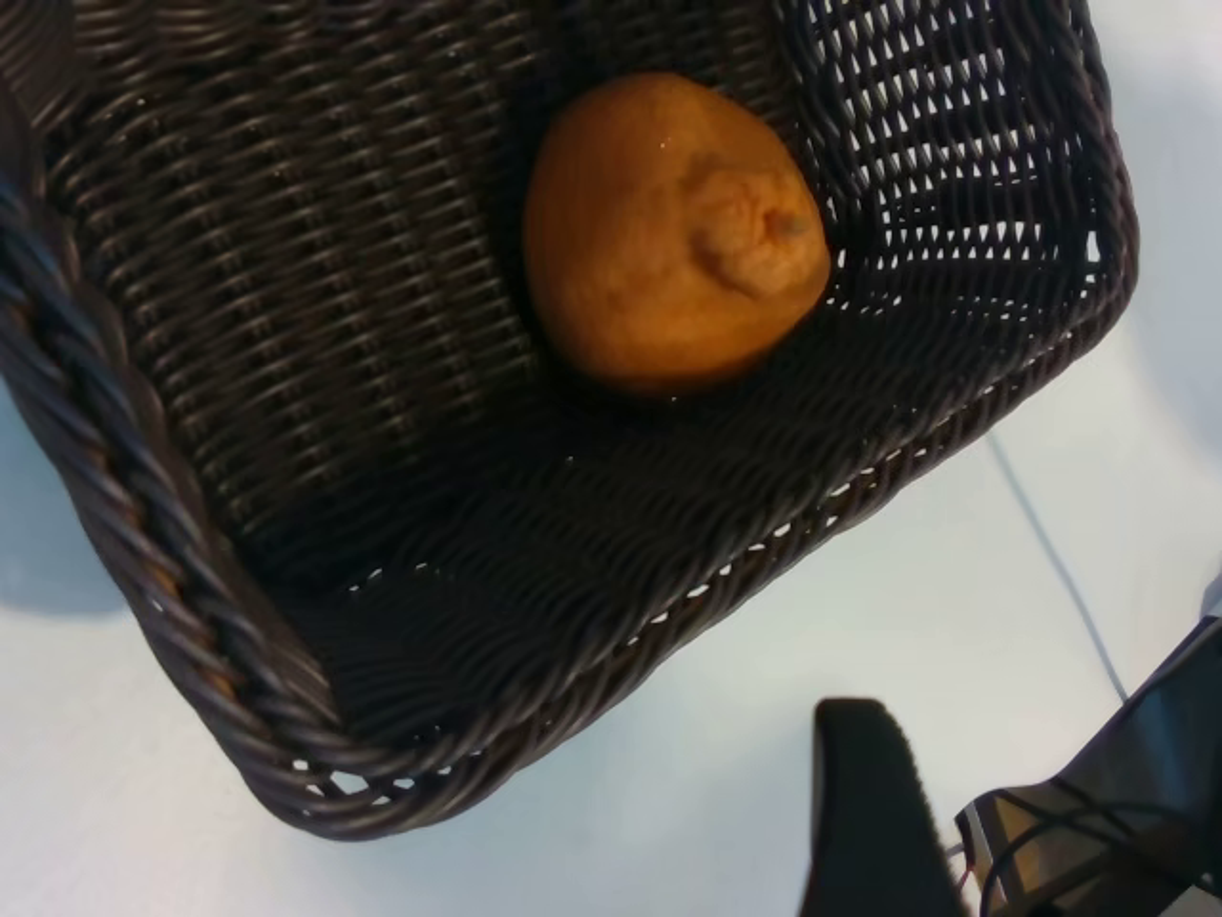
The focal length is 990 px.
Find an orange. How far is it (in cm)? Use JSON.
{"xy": [669, 230], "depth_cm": 25.4}
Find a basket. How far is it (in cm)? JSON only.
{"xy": [115, 478], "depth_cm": 15.9}
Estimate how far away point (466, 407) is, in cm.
26.4
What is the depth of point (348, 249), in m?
0.244
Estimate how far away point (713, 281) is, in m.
0.261
